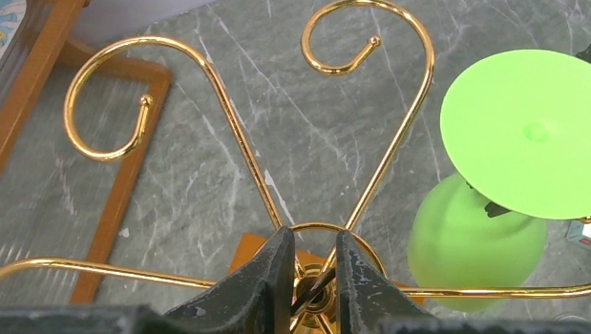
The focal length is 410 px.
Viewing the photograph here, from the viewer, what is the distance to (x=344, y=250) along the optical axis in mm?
113

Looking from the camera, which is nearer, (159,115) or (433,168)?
(433,168)

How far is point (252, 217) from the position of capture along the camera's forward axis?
0.497m

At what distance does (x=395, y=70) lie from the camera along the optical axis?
56.7cm

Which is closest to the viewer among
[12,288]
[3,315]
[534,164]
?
[3,315]

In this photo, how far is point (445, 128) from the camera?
152mm

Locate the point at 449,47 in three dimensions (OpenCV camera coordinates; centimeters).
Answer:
(22.1, -17.2, 57.9)

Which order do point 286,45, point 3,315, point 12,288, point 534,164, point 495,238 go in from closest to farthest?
point 3,315, point 534,164, point 495,238, point 12,288, point 286,45

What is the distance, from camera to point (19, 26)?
0.413 meters

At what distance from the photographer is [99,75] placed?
1.879ft

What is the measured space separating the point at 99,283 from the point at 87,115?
8.48 inches

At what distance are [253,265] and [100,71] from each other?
0.544 meters

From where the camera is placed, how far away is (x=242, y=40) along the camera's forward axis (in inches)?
23.28

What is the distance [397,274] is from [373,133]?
183mm

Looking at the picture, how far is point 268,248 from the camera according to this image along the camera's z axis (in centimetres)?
11.7

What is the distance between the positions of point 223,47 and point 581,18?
1.760 feet

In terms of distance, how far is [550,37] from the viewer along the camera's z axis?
582 mm

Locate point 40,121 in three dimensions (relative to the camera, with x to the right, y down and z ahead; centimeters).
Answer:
(-31.9, -5.6, 54.9)

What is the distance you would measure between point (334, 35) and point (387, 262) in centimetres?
32.6

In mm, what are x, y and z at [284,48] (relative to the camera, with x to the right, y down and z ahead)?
(-13, -165, 585)

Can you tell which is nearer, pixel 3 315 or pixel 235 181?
pixel 3 315

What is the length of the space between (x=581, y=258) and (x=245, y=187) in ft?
1.369
